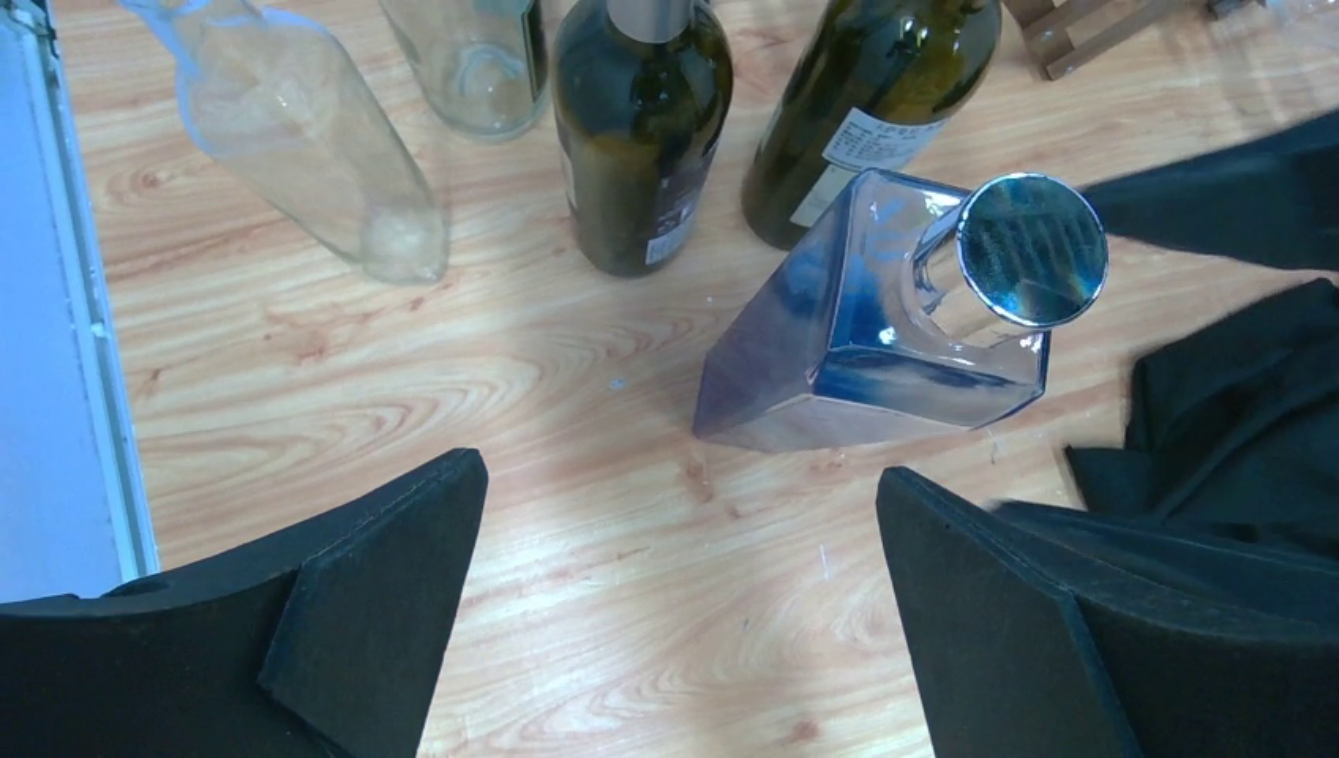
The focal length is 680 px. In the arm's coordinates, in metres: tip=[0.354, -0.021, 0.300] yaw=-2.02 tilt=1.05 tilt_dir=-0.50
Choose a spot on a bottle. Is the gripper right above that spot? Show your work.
Bottle: at (889, 71)
Where the gripper would land: (642, 494)
Error right in the picture ≈ 0.089 m
Error up in the picture ≈ 0.165 m
Picture right, in the arm's axes = (cos(yaw), sin(yaw)) = (cos(-2.02), sin(-2.02)) = (-0.434, -0.901)
Picture up, in the arm's axes = (-sin(yaw), cos(yaw)) = (0.901, -0.434)
Move = error right * picture right + error up * picture up = 0.089 * (-0.434, -0.901) + 0.165 * (0.901, -0.434) = (0.110, -0.152) m
Goal = tip + move = (0.354, -0.021) + (0.110, -0.152) = (0.464, -0.173) m
Distance to move = sqrt(0.110^2 + (-0.152)^2) = 0.188 m
Lined up (within 0.02 m)? 0.188 >= 0.02, so no
